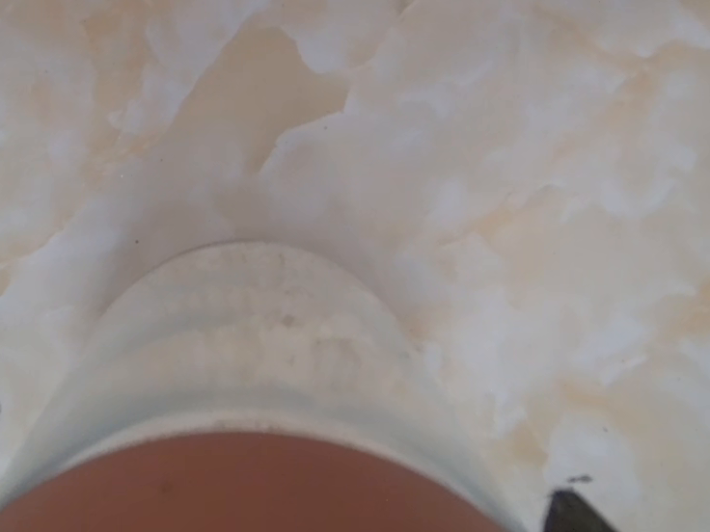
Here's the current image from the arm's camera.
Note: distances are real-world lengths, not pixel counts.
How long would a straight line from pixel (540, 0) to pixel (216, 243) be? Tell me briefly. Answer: ~9.4 centimetres
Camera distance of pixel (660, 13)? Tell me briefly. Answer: Maybe 16.2 centimetres.
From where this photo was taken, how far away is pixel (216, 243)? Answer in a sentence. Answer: The depth is 15.7 centimetres.
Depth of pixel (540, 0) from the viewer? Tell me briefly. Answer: Estimated at 15.6 centimetres.
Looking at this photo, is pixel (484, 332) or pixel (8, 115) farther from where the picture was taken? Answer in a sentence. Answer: That's pixel (484, 332).
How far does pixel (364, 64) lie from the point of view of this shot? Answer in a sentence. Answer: Its depth is about 15.3 centimetres.
